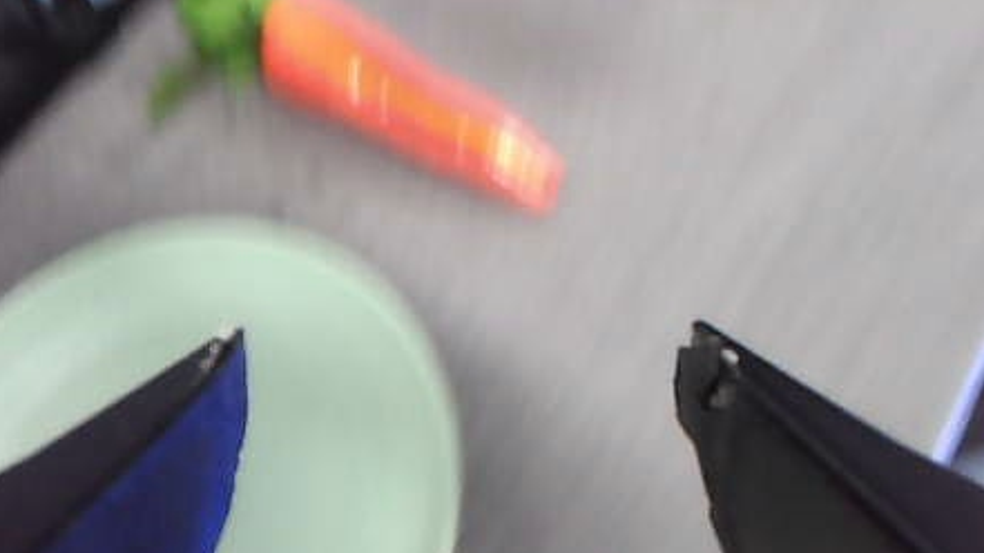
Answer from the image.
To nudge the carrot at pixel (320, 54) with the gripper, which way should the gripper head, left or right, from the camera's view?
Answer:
left
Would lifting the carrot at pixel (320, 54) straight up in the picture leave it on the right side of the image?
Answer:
no
